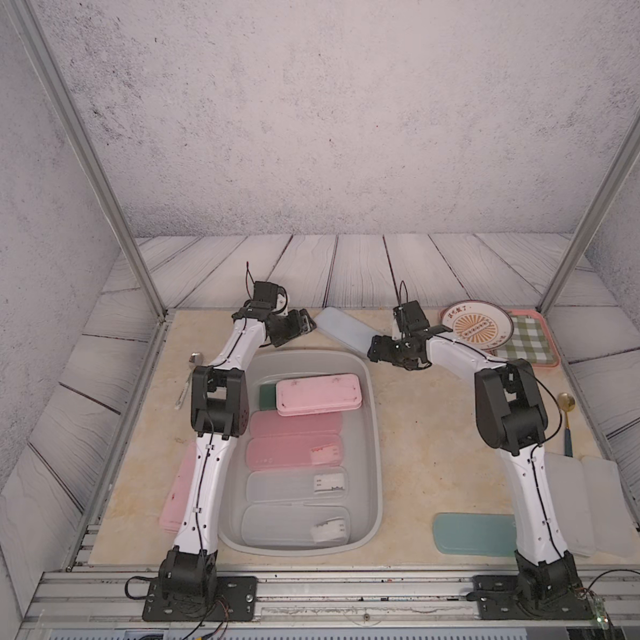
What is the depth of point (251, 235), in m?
1.081
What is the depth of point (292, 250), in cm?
111.6
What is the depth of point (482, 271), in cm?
117.8
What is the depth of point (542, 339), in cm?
114.4
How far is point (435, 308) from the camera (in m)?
1.251
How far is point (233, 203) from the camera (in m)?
1.010
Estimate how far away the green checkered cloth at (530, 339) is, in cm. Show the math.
Actual size ≈ 10.8 cm
Endpoints: (511, 339), (550, 339)
Size in pixels = 550 - 511 = 39 px
Focal length ≈ 410 px
Distance from the camera = focal length × actual size / size in pixels = 410 × 10.8 / 39 = 113.5 cm
